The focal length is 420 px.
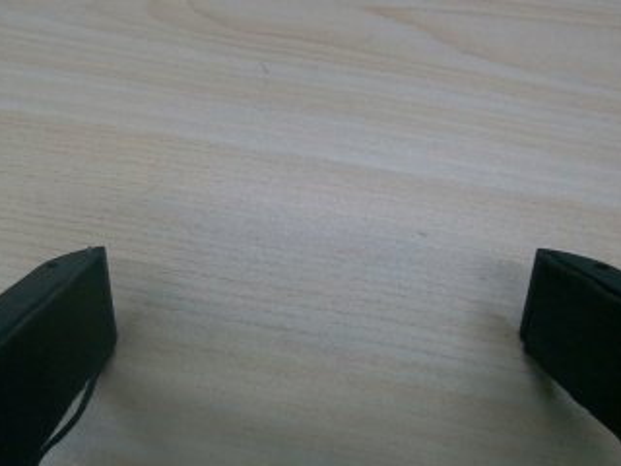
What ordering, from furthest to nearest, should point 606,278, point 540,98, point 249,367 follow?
point 540,98 > point 249,367 > point 606,278

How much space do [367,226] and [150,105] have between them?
94mm

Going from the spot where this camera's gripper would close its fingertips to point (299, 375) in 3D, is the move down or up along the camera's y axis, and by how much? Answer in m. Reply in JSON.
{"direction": "down", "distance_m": 0.035}

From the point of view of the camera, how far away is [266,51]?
0.576ft

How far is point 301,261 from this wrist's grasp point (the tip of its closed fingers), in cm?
2.4

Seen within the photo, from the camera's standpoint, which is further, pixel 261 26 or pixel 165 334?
pixel 261 26

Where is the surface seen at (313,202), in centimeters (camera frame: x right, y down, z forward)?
(0.1, -1.0, 14.6)

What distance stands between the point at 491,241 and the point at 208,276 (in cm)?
9.4

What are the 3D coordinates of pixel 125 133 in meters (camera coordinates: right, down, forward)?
(-0.069, -0.037, 0.152)

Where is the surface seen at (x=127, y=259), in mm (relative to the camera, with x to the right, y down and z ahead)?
(-59, 8, 131)

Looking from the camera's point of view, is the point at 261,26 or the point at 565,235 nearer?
the point at 565,235

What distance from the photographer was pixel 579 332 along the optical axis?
8.4 cm

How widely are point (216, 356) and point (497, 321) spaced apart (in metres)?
0.086

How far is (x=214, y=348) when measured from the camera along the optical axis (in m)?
0.122

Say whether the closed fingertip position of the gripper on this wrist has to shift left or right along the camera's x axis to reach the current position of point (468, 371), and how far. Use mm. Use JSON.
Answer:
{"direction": "right", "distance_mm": 45}

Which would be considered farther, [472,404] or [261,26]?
[261,26]

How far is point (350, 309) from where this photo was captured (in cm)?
13.1

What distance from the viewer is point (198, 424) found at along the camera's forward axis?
0.114 metres

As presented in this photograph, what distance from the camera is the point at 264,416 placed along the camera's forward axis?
0.116 meters

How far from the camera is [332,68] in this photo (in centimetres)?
17.4

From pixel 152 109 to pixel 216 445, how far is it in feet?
0.393

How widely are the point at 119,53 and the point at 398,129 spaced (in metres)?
0.118

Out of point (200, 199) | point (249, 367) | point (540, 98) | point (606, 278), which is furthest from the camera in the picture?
point (540, 98)

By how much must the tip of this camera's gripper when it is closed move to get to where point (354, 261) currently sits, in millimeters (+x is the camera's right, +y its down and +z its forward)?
(14, 3, 25)

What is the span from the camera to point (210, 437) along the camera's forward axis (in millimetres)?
113

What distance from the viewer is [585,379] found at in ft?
0.273

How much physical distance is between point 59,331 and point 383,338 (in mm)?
89
